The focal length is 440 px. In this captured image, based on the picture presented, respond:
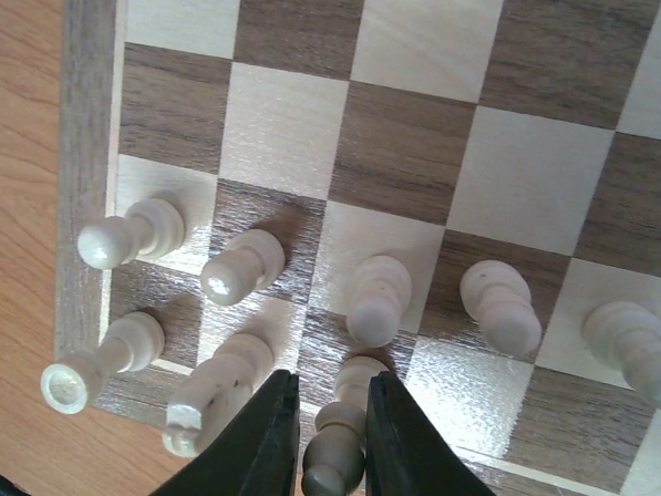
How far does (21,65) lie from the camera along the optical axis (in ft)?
0.486

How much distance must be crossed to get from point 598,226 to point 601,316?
0.021 meters

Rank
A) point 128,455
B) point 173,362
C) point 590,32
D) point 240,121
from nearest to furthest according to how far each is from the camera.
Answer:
point 590,32
point 240,121
point 173,362
point 128,455

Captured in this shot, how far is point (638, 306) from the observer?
0.331 ft

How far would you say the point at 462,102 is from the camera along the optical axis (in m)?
0.100

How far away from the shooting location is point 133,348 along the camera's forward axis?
12.2 centimetres

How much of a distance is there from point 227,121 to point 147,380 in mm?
85

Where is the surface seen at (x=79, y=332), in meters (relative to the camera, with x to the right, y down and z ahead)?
(-0.081, 0.027, 0.139)

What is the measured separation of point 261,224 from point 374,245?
0.031m

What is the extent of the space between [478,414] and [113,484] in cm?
15.8

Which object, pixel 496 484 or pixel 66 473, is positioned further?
pixel 66 473

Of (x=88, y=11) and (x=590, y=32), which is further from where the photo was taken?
(x=88, y=11)

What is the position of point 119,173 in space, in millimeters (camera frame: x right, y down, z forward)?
(-60, -21, 122)

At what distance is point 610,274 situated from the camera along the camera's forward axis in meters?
0.102

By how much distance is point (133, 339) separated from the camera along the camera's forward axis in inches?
4.85

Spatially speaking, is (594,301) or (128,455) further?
(128,455)

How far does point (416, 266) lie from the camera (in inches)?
4.38

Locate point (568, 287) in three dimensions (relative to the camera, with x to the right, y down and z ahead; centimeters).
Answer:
(5.8, 1.0, 10.5)

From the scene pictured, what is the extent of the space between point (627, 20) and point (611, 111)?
1.8 centimetres

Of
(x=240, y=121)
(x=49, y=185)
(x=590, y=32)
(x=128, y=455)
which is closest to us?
(x=590, y=32)

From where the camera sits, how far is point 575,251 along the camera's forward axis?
4.04 inches

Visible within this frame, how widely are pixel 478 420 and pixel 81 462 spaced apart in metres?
0.167

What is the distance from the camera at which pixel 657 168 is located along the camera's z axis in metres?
0.095
